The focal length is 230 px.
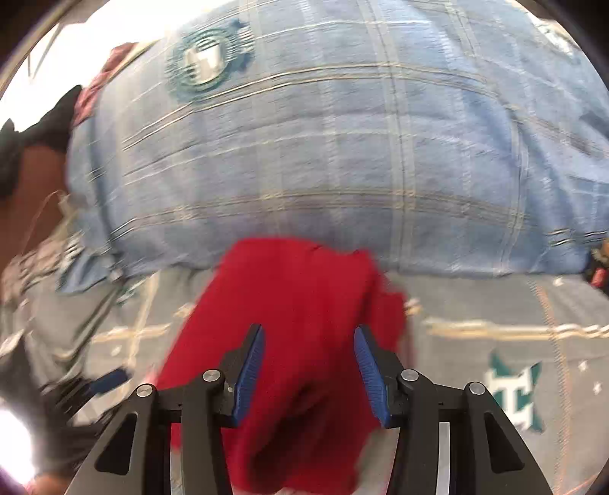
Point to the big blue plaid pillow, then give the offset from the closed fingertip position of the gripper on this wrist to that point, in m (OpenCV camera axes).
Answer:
(343,152), offset (0.039, -0.162, 0.100)

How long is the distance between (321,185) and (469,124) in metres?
0.18

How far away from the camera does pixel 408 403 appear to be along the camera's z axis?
0.06m

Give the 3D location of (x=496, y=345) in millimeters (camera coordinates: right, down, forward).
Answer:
(187, 74, 165)

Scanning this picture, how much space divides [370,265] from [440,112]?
18.4 centimetres

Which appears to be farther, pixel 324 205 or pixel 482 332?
pixel 324 205

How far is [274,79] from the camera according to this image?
0.21 metres

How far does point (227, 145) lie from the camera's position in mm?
256

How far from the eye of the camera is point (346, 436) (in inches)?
5.53

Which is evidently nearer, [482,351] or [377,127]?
[482,351]

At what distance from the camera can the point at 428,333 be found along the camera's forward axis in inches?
7.82

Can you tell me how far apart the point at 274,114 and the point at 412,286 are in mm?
258

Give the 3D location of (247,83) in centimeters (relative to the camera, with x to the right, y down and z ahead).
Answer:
(-7.1, -22.5, 21.4)

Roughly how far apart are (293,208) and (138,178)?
0.29m

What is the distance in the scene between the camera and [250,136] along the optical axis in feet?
0.81

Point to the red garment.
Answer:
(297, 305)

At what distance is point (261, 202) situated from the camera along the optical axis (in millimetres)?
276

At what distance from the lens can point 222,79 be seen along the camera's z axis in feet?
0.70

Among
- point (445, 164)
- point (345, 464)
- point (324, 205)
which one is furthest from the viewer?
point (324, 205)
